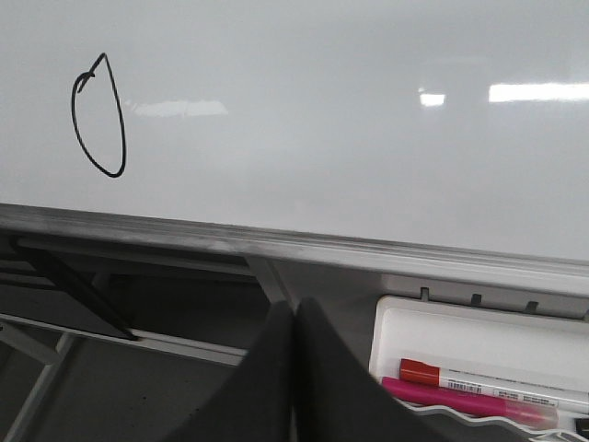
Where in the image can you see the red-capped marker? (479,380)
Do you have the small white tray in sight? Yep
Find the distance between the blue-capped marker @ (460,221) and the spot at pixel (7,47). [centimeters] I'd need a view that shows the blue-capped marker, and this one doesn't.
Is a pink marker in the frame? Yep
